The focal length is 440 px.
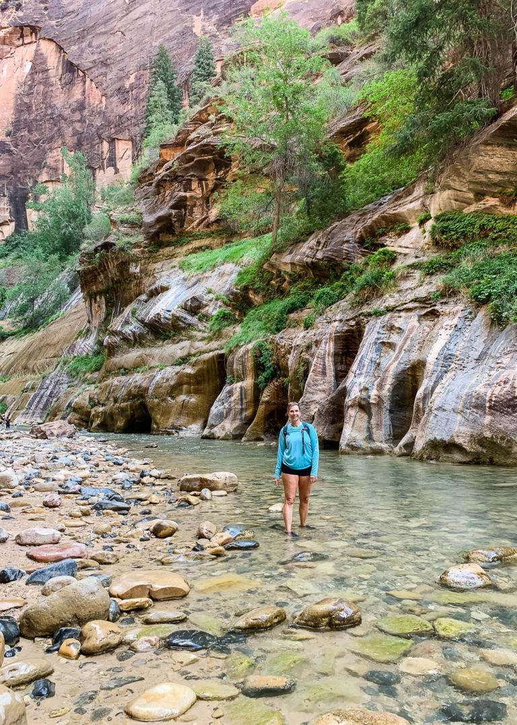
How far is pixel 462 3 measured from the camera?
12.8m

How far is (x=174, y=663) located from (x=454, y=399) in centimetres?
779

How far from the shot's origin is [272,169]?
75.3ft

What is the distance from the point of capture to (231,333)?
70.8ft

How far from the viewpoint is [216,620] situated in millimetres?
2811

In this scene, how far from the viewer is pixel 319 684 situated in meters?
2.10

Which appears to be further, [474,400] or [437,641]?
[474,400]

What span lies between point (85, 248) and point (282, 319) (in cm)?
2448

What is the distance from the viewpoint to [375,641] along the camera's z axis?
2.47 m

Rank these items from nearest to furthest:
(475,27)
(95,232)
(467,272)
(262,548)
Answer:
1. (262,548)
2. (467,272)
3. (475,27)
4. (95,232)

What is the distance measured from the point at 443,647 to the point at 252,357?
15334 millimetres

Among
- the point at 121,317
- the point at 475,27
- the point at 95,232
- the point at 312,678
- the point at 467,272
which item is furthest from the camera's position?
the point at 95,232

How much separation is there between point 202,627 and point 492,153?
44.9 ft

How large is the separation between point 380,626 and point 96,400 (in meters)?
25.8

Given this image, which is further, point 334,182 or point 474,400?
point 334,182

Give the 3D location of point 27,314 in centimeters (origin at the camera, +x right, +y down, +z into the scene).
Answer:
(-2545, -531, 4862)

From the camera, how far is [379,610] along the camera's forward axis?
2.85 m

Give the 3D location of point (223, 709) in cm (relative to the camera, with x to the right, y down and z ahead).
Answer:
(-16, 153, 195)

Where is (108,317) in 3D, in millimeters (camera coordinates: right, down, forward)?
(-11730, -3543, 34344)

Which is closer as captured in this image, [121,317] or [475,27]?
[475,27]

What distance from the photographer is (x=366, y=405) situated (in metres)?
11.1

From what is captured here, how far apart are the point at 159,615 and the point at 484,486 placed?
5360 mm

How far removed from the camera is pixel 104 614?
2.80 metres
